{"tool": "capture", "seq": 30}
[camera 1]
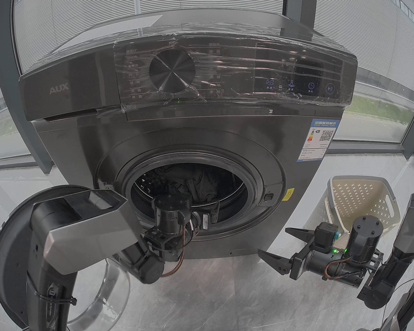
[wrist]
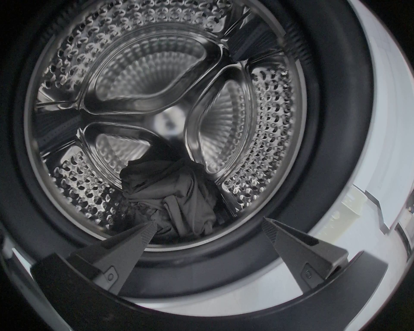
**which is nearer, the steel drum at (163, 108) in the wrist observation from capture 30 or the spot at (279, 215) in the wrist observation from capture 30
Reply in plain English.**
The spot at (279, 215) in the wrist observation from capture 30, by the look of it.

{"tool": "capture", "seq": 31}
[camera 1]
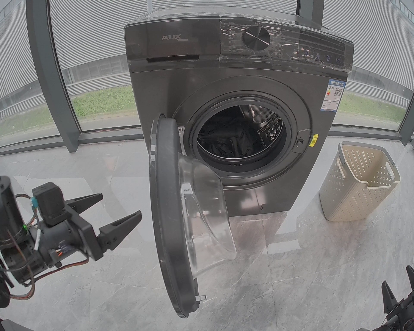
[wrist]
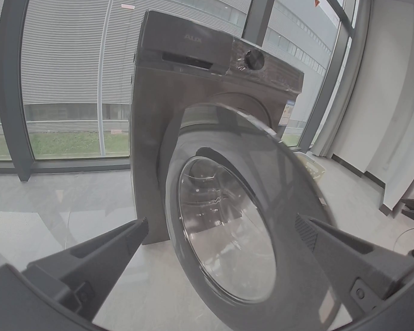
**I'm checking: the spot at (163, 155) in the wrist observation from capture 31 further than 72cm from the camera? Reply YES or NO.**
NO.

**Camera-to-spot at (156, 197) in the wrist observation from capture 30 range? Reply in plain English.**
Close to 18.0cm.

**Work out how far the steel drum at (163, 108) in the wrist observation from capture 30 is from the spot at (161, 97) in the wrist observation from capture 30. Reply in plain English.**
2.4cm or so.

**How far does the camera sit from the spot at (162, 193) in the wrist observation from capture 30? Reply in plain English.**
17.8cm.

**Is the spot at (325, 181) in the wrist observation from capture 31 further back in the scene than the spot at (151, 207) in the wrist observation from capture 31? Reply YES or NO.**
YES.

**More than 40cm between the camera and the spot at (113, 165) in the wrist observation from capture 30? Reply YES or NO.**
NO.

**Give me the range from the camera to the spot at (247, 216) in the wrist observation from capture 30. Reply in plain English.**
Close to 15.7cm.

